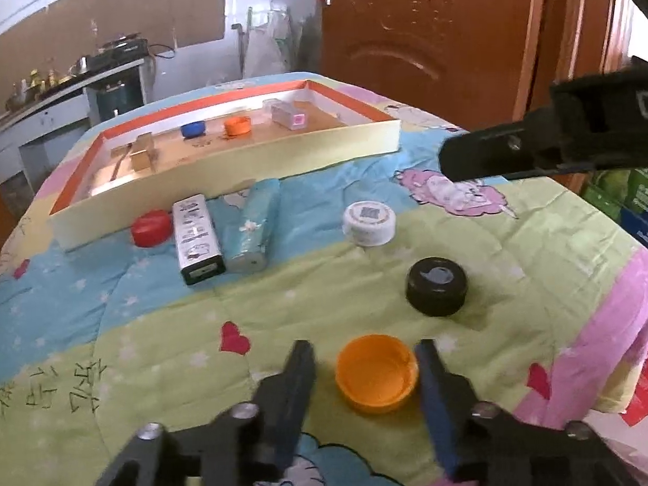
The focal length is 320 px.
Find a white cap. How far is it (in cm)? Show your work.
Location: (369, 224)
Edges: (342, 224), (395, 224)
Size in pixels = 395 - 342 = 53 px
Actual size ≈ 3.0 cm
Distance = focal length * actual size / size in pixels = 320 * 3.0 / 53 = 18.1 cm
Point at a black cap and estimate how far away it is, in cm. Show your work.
Location: (436, 285)
Edges: (405, 285), (468, 288)
Size in pixels = sqrt((468 - 405)^2 + (288 - 285)^2) = 63 px
Actual size ≈ 2.9 cm
Distance = focal length * actual size / size in pixels = 320 * 2.9 / 63 = 14.7 cm
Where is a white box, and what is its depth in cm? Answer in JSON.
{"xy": [196, 238], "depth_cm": 16.7}
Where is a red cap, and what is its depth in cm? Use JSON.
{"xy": [151, 227], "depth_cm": 17.3}
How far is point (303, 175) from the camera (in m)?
0.238
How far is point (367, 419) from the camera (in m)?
0.109
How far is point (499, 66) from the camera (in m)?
0.513
